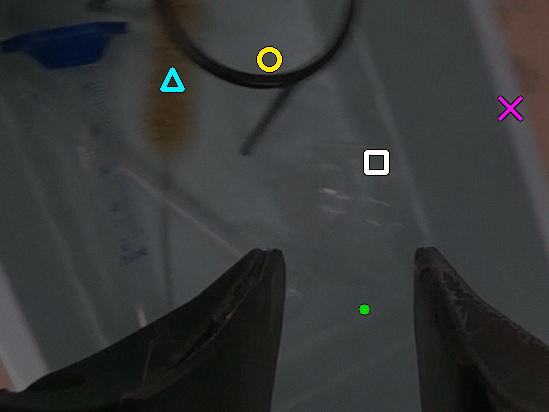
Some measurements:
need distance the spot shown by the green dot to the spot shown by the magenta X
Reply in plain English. That's roughly 182 mm.
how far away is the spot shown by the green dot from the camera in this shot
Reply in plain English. Around 393 mm.
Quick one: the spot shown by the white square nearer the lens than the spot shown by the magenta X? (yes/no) no
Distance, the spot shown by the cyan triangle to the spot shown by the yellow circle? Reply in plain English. Around 57 mm, point to point.
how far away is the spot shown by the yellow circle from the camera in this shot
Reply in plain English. About 366 mm from the camera.
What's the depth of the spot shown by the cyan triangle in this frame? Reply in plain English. I'd estimate 351 mm.
